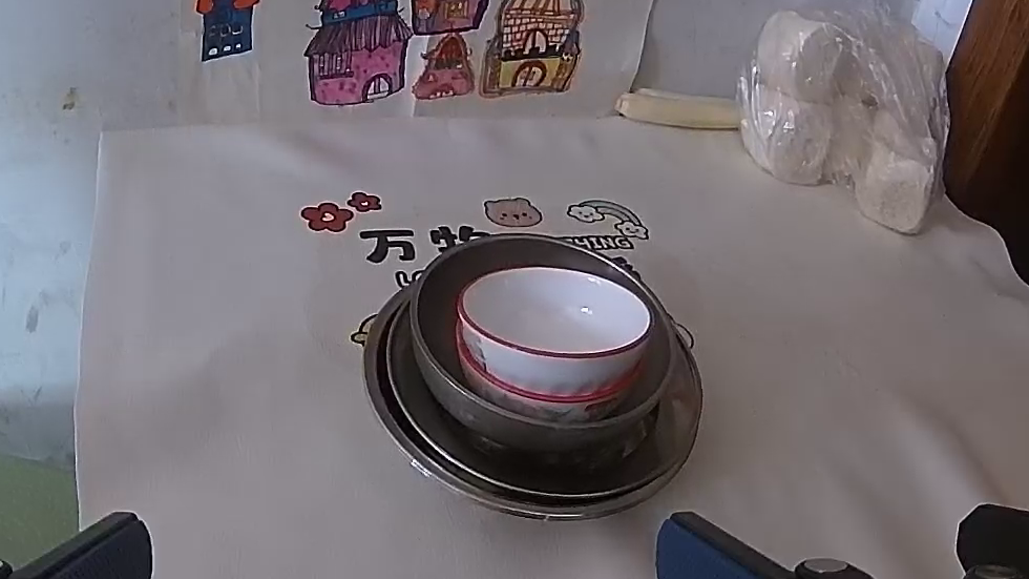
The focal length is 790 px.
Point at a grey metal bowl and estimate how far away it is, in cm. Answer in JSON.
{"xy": [602, 439], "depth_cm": 33.3}
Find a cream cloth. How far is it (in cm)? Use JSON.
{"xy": [887, 387], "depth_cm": 44.0}
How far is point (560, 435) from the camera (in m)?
0.33
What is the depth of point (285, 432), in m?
0.37
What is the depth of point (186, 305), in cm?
42.9
